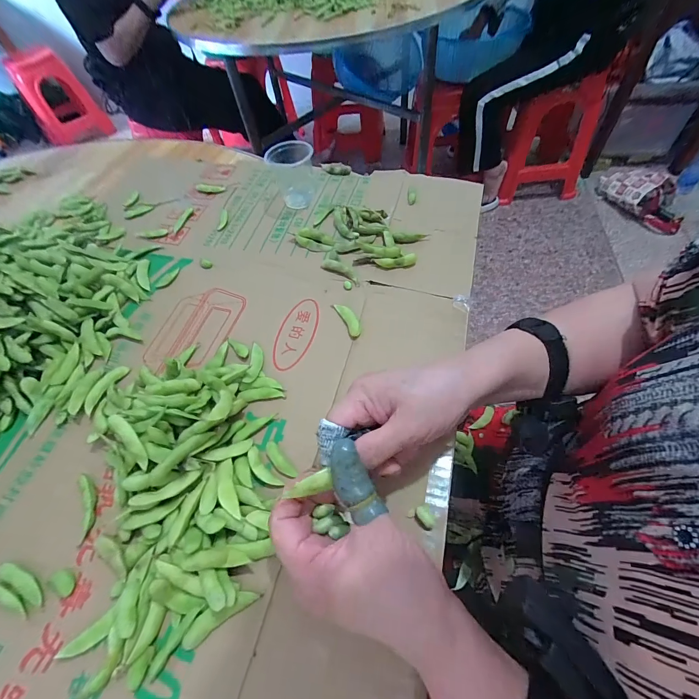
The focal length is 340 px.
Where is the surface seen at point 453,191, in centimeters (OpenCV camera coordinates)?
(15.2, -23.1, 49.5)

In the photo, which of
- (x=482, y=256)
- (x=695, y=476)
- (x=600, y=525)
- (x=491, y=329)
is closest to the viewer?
(x=695, y=476)

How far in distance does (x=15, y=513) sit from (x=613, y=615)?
453mm

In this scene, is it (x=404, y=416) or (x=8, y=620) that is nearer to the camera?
(x=404, y=416)

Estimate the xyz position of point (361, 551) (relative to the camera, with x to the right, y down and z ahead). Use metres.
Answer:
(0.007, 0.115, 0.193)

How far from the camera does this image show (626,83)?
1.325 meters

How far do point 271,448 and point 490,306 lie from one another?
1.130m

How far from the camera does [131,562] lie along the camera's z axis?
26.1 centimetres

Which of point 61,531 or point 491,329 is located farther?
point 491,329

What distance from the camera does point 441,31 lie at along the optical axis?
3.327 ft

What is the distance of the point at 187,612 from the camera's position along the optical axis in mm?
240

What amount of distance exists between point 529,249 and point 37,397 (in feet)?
5.001

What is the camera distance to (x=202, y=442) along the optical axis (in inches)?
11.17

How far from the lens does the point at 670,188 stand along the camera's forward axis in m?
1.292

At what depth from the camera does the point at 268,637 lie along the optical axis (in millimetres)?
238

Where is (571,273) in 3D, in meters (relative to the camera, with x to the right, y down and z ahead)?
(0.833, -0.284, 1.274)

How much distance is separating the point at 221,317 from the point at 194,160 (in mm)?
366

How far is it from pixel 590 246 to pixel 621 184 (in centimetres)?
30.7

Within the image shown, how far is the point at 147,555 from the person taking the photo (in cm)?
26.5

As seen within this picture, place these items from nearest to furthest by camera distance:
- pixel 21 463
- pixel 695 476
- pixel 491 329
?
1. pixel 695 476
2. pixel 21 463
3. pixel 491 329

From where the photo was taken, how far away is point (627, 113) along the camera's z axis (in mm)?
1360

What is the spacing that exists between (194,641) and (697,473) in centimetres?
33.2

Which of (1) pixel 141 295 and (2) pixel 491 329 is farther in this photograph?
(2) pixel 491 329
